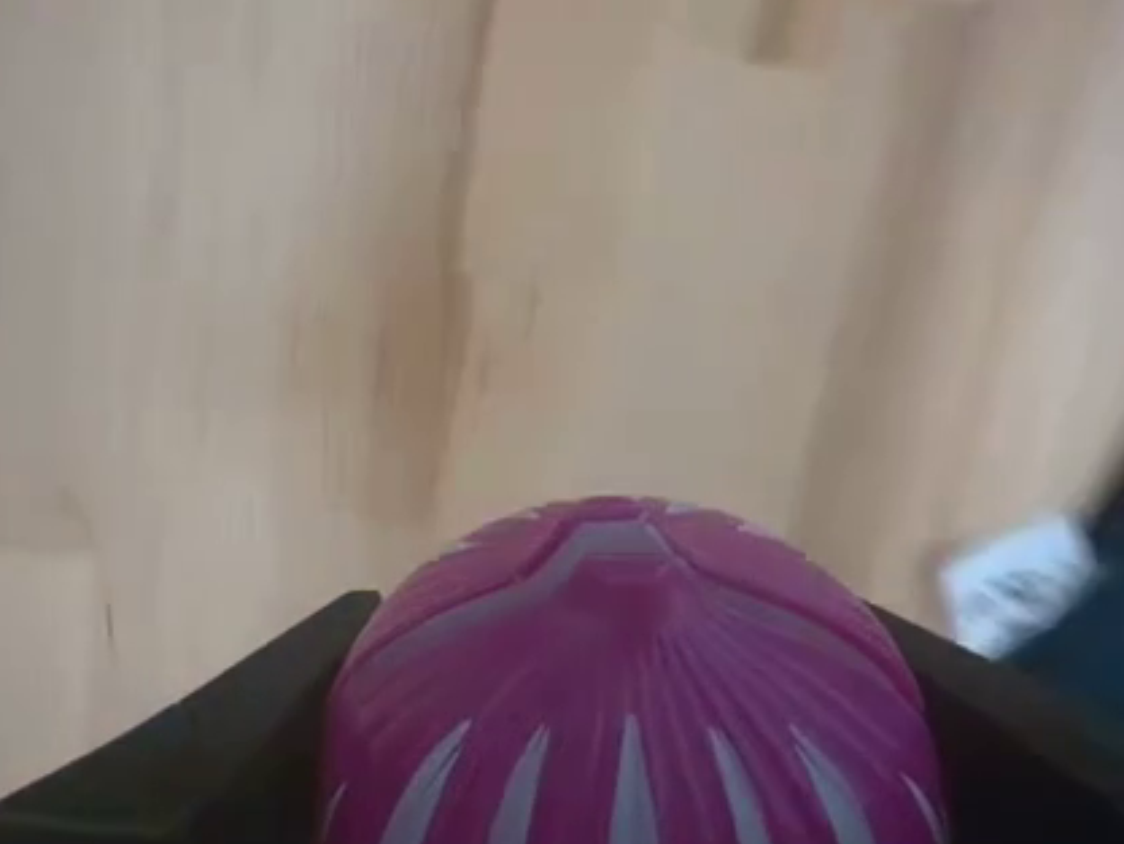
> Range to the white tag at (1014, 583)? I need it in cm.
27
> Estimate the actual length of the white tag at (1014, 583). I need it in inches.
2
